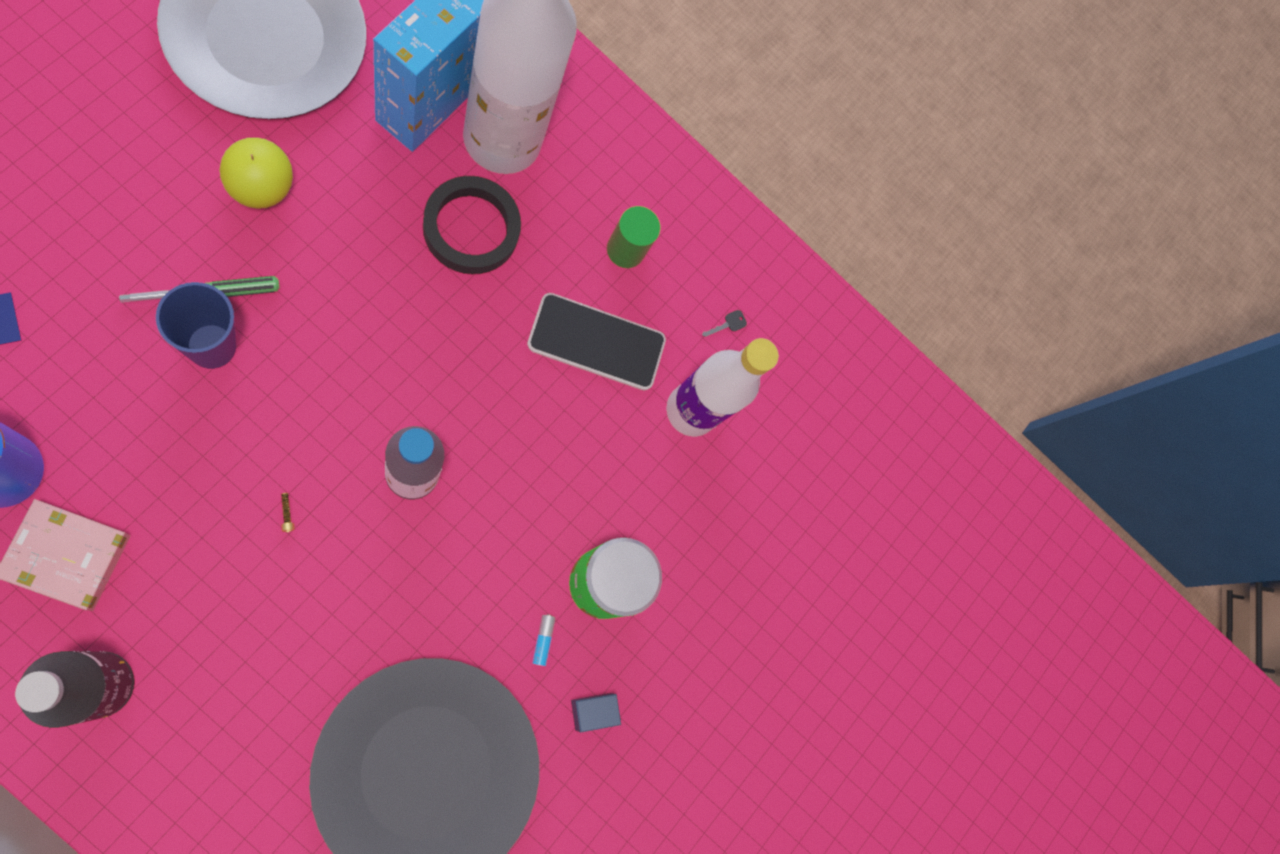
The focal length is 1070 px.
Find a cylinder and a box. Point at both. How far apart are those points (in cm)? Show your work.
Cylinder: at (633, 237), depth ≈ 113.7 cm
Box: at (63, 555), depth ≈ 99.2 cm
Offset in the image plane ≈ 61.5 cm
Depth offset = 113.7 − 99.2 = 14.5 cm
Straight-line distance = √(offset in the image plane² + depth offset²) = √(61.5² + 14.5²) = 63.2 cm
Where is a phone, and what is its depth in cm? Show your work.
Pixel: (596, 341)
Edges: (535, 320), (658, 363)
Span in pixels = √((658 − 535)² + (363 − 320)²) = 130 px
Actual span ≈ 14.2 cm
Depth = focal length × actual span ÷ span in pixels = 1070 × 14.2 ÷ 130 = 116.9 cm
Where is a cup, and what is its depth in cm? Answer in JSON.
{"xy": [198, 323], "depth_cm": 107.2}
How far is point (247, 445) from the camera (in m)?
1.074
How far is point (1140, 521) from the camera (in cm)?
204.9
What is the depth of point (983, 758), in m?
1.183
